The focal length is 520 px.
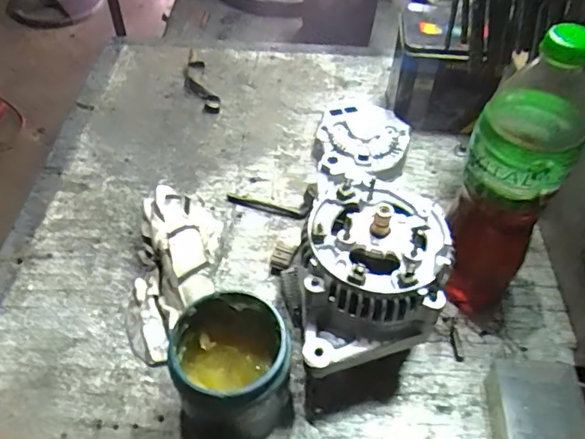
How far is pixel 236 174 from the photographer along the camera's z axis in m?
0.63

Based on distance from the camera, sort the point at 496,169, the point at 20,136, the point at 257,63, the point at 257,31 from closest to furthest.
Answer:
the point at 496,169 < the point at 257,63 < the point at 257,31 < the point at 20,136

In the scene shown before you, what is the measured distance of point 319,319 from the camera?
0.41m

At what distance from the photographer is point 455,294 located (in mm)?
519

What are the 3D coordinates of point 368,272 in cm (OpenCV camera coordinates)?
(5.6, 3.9, 38.4)

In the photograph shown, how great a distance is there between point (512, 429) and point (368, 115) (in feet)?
1.27

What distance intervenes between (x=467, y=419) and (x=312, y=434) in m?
0.13

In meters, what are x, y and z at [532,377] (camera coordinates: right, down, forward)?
(0.207, 0.136, 0.450)

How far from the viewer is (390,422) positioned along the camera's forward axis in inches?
17.56

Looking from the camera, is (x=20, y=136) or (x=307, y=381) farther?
(x=20, y=136)

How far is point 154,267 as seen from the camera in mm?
534

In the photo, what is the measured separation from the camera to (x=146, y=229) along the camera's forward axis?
534 millimetres

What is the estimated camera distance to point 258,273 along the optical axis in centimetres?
54.2

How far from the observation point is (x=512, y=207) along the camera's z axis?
0.41 metres

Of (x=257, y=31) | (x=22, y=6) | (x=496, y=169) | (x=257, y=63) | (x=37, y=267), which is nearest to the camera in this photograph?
(x=496, y=169)

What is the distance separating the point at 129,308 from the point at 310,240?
212mm

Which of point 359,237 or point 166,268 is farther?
point 166,268

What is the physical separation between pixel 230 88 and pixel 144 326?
1.236ft

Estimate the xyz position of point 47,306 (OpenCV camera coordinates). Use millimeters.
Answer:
(-236, 84, 509)

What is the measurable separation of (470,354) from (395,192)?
6.88 inches

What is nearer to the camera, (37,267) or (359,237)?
(359,237)

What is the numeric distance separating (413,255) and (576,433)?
0.21 m

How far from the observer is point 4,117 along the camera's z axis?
186.3 cm
